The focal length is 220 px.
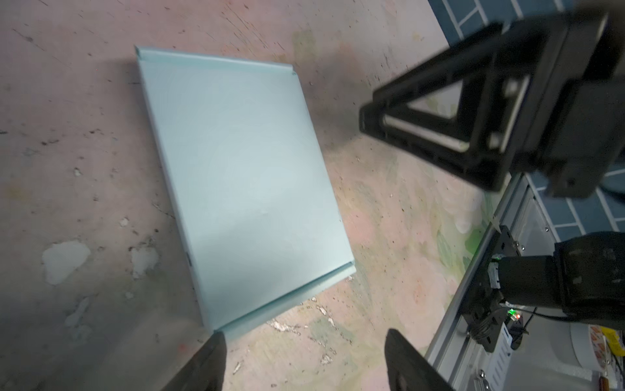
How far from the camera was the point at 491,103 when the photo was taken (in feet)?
0.329

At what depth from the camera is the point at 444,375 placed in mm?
247

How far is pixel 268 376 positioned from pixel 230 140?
15.4 centimetres

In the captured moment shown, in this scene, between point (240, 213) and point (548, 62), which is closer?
point (548, 62)

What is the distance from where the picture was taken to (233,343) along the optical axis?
0.150 m

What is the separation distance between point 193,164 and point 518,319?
1.640 ft

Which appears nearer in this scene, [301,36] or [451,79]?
[451,79]

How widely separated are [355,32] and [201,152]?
286 mm

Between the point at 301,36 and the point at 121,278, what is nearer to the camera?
the point at 121,278

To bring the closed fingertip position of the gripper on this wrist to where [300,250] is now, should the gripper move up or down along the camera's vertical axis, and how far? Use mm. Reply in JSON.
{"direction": "up", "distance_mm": 28}

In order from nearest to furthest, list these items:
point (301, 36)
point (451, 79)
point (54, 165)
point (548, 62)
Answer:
point (548, 62)
point (451, 79)
point (54, 165)
point (301, 36)

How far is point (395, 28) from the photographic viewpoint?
34.6 centimetres

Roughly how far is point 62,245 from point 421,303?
309 millimetres

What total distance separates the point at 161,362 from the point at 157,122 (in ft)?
0.421

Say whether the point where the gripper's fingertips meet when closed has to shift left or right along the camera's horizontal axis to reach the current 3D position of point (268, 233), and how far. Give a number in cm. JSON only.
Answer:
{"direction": "left", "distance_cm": 2.1}

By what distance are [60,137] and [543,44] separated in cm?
23.6

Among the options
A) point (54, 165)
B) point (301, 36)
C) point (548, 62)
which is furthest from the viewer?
point (301, 36)

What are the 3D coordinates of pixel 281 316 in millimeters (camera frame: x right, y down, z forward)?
(-17, 74, 170)

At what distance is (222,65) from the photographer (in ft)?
0.464

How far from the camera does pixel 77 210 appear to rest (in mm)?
125

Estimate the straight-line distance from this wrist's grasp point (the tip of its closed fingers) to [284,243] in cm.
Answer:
5.7

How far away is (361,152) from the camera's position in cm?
25.1

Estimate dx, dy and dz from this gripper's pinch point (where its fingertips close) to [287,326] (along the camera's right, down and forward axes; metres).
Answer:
(-0.012, 0.031, 0.077)

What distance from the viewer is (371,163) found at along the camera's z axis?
256 millimetres

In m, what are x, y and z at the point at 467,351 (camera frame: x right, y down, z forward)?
(0.206, 0.161, 0.275)

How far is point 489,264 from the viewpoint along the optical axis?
321 millimetres

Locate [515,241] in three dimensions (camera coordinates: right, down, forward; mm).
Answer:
(367, 45, 380)
